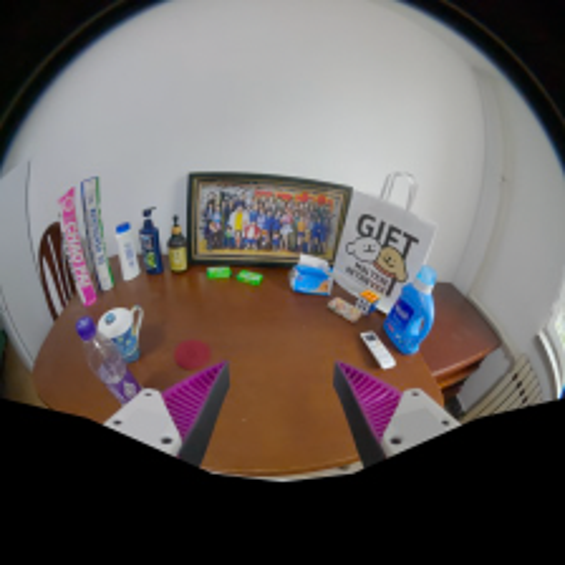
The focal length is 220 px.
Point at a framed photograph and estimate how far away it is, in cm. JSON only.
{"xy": [268, 220], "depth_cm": 78.1}
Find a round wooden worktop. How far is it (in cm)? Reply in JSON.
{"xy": [266, 366], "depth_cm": 47.4}
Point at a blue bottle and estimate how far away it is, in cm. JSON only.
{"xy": [414, 308], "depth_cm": 50.4}
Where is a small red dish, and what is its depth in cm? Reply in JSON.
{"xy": [192, 349], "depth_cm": 47.9}
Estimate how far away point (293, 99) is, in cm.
58.9
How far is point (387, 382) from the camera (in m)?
0.460
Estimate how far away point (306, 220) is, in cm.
80.6
